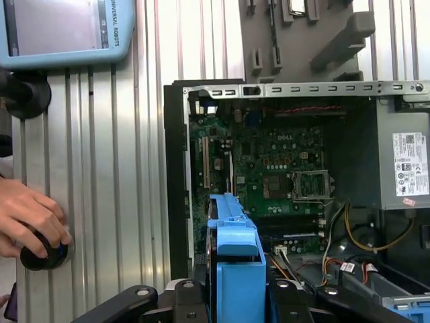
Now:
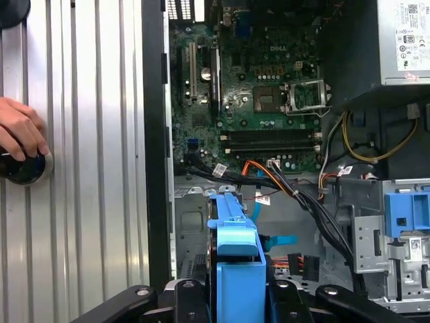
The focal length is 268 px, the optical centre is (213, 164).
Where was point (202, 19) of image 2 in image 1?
[213, 112]
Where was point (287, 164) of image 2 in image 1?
[293, 248]
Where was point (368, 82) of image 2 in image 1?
[370, 199]
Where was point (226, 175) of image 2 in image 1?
hidden
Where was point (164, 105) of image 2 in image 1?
[187, 239]
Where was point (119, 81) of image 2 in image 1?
[136, 167]
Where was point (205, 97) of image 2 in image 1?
[217, 186]
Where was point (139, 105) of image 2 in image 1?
[154, 191]
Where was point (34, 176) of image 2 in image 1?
[58, 263]
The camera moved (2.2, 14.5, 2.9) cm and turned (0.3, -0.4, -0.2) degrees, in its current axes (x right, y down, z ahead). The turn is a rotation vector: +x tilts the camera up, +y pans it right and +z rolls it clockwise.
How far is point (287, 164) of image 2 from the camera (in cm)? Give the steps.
Same point in image 1: (293, 248)
Lens distortion: small
Without the rotation = (293, 248) rotated by (-0.3, 0.4, 0.2) degrees = (295, 250)
Disparity in y = 250 − 164 = 86 px
Pixels from centre = 250 − 164 = 86 px
Depth = (focal length × move down − pixels from centre × move ahead) / disparity = (268 × 14.5 − 86 × 2.9) / 86 = (3886 − 249.4) / 86 = 3636.6 / 86 = 42.3 cm
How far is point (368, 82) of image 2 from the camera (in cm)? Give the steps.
Same point in image 1: (370, 199)
Lens distortion: small
Without the rotation = (370, 199) rotated by (-0.3, 0.4, 0.2) degrees = (373, 201)
Disparity in y = 201 − 82 = 119 px
Pixels from centre = 201 − 164 = 37 px
Depth = (focal length × move down − pixels from centre × move ahead) / disparity = (268 × 14.5 − 37 × 2.9) / 119 = (3886 − 107.3) / 119 = 3778.7 / 119 = 31.8 cm
